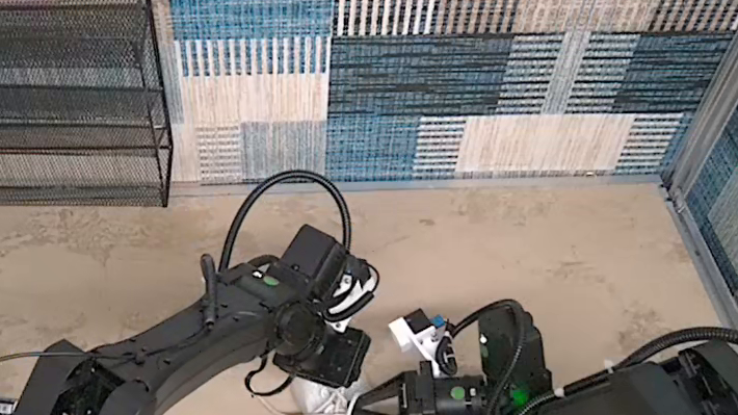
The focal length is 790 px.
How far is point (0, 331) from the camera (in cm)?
106.9
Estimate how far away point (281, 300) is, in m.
0.705
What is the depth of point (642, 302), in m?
1.090
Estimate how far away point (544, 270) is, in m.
1.126
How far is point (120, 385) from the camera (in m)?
0.563
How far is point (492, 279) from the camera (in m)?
1.117
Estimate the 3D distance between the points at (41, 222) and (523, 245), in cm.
72.2
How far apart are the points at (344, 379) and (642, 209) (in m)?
0.641
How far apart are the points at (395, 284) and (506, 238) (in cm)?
19.7
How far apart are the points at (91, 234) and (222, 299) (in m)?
0.545
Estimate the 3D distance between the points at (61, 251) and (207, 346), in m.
0.595
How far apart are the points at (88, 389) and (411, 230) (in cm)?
72.0
